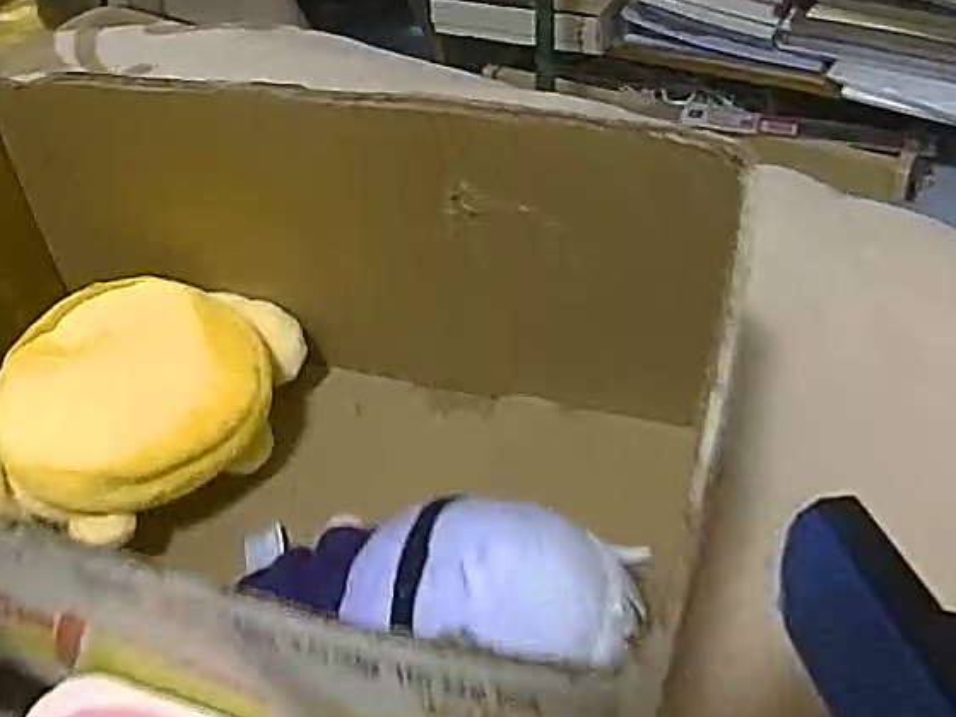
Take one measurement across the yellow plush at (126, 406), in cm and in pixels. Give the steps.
Physical span ≈ 8.5 cm
Edges: (1, 363), (265, 454)
Span in the image = sqrt((265 - 1)^2 + (454 - 363)^2) = 279 px
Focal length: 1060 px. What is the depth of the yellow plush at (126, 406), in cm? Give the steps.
Distance = focal length * physical span / span in the image = 1060 * 8.5 / 279 = 32.3 cm
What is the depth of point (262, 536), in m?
0.304
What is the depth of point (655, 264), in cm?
27.3
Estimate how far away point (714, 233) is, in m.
0.259
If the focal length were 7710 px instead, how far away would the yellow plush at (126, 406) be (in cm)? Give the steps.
Distance = focal length * physical span / span in the image = 7710 * 8.5 / 279 = 234.9 cm
